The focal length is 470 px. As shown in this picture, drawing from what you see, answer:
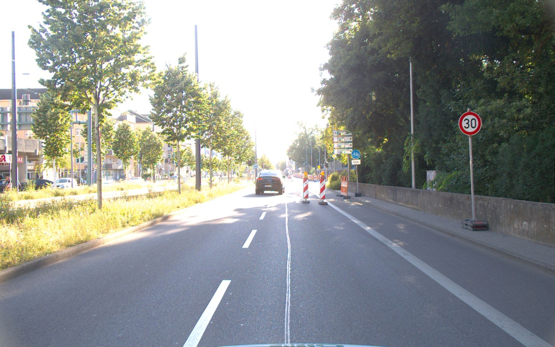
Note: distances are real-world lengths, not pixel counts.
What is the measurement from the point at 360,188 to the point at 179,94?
15354mm

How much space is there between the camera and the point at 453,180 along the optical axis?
14.6m

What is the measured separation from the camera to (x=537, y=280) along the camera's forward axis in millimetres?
6859

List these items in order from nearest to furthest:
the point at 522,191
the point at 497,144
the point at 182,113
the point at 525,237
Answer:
the point at 525,237 → the point at 522,191 → the point at 497,144 → the point at 182,113

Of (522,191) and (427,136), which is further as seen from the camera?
(427,136)

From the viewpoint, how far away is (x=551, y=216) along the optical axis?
360 inches

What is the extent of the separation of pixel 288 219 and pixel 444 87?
23.9 feet

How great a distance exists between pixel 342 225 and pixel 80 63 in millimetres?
9170

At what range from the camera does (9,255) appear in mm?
7072

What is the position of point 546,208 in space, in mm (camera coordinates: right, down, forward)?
(5267, 712, 9306)

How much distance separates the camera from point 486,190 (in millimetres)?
14867

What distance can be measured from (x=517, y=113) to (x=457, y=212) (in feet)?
10.5

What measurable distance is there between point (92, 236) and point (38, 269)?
2.76 metres

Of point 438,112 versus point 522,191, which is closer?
point 522,191

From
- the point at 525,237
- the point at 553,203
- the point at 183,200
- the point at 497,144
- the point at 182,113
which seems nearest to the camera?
the point at 553,203

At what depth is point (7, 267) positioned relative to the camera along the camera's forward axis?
22.5 feet

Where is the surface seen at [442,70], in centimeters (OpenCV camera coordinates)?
(604, -356, 1751)

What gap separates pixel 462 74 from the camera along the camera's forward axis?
15.5 metres

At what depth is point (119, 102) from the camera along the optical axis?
45.7 feet

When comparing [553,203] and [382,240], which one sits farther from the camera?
[382,240]

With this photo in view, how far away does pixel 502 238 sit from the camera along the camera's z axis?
10425 mm

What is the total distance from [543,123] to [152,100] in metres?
17.1

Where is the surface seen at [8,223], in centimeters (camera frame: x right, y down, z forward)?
(-613, 113, 1046)
